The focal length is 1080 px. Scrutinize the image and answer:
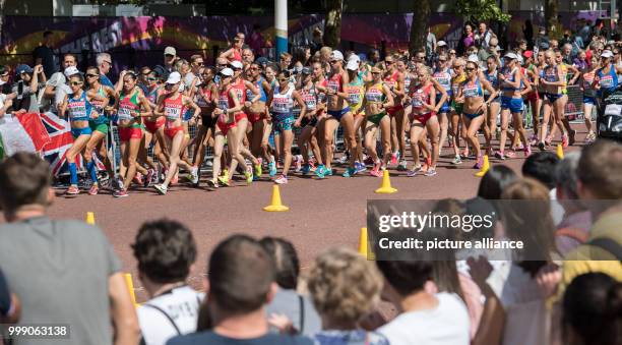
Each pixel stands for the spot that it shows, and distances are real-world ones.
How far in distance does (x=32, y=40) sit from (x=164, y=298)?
2300 cm

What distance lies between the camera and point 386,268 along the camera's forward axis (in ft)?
15.8

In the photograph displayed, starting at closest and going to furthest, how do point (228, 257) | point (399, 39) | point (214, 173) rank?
point (228, 257) < point (214, 173) < point (399, 39)

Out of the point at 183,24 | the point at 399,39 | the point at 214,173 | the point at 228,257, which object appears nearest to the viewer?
the point at 228,257

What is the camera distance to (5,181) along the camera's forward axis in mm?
4727

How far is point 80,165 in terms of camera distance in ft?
57.0

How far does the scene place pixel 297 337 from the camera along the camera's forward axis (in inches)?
169

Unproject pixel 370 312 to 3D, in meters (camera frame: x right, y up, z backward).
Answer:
(0.26, -0.60, -4.64)

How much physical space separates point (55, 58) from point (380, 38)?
515 inches

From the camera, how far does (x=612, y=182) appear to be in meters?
5.07

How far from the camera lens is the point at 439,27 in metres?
37.1

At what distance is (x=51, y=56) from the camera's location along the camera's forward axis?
2314cm

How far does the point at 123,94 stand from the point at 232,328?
12.7m

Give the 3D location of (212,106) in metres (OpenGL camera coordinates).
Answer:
(-1.54, 1.04, -17.00)

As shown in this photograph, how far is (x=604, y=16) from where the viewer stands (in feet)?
154

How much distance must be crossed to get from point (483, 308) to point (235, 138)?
11822 mm

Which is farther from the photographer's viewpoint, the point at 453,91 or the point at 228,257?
the point at 453,91

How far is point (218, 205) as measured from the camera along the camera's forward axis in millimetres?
15242

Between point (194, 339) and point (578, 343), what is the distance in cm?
145

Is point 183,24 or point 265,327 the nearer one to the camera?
point 265,327

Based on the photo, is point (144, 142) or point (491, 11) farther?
point (491, 11)

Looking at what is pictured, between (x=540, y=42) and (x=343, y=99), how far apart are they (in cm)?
1441

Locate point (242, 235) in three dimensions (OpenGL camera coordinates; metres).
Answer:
(-0.28, -0.26, -4.39)
